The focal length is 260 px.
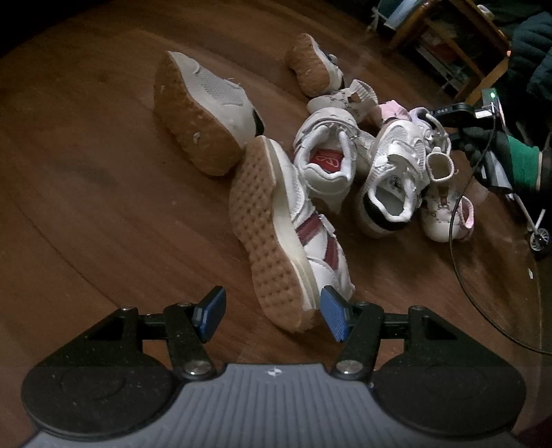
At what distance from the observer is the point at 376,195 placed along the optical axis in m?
0.261

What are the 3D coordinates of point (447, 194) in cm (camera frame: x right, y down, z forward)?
(25.6, -5.7, 31.9)

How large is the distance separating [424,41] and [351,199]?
1.197m

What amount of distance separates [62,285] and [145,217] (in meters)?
0.099

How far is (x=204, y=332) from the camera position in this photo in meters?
0.094

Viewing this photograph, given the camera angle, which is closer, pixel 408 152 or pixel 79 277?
pixel 79 277

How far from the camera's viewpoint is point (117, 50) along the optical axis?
28.2 cm

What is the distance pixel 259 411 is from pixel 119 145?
0.901 ft

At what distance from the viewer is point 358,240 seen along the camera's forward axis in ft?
0.964

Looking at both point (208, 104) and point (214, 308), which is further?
point (208, 104)

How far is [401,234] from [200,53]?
41.7 cm

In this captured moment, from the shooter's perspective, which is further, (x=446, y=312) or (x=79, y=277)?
(x=446, y=312)

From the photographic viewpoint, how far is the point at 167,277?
20.1 cm

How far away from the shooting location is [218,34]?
0.386 meters

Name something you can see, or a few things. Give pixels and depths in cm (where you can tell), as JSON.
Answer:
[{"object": "black cable", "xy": [458, 276]}, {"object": "small wheel", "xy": [539, 239]}, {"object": "wooden floor", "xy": [86, 192], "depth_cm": 19.7}]

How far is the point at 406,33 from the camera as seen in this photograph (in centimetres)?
63.7

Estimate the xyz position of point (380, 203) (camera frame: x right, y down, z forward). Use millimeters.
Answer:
(110, -30, 252)

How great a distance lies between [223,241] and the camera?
0.233 metres
